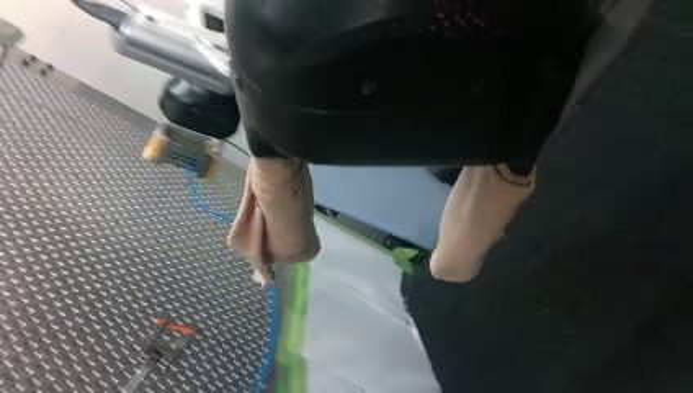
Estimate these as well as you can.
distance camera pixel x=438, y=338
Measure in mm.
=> 1005 millimetres
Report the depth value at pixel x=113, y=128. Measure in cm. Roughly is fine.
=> 88 centimetres
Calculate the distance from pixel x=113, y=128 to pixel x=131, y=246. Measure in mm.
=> 291 millimetres
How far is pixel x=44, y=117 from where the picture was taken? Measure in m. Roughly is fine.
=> 0.79 metres
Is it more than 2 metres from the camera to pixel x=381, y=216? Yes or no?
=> no
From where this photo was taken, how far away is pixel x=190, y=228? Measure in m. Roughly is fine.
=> 0.81 metres
